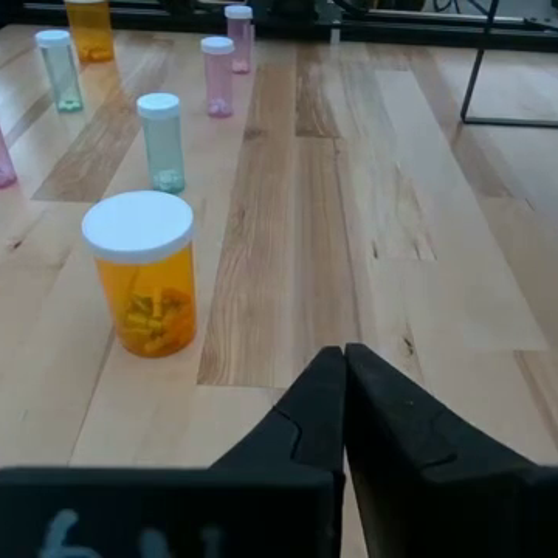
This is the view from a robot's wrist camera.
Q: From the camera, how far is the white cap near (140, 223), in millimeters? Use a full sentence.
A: Along the camera's viewing axis, the white cap near (140, 223) is 206mm out.
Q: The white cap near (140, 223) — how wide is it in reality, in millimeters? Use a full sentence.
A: The real-world width of the white cap near (140, 223) is close to 44mm.
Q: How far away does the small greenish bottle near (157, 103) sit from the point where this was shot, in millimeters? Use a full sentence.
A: From the look of it, the small greenish bottle near (157, 103) is 311mm from the camera.
